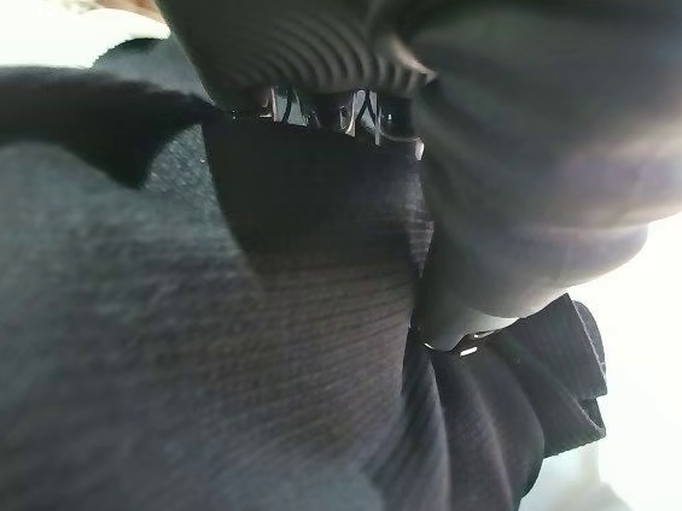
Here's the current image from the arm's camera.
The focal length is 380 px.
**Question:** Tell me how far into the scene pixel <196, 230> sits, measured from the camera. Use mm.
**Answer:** 63 mm

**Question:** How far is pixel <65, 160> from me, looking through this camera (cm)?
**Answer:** 5.5 cm

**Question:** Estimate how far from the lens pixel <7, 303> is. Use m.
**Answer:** 0.063 m

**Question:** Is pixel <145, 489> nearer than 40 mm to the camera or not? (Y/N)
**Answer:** N

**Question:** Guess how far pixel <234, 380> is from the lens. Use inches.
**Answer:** 3.1 in

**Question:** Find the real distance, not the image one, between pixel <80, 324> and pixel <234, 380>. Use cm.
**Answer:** 2.9 cm

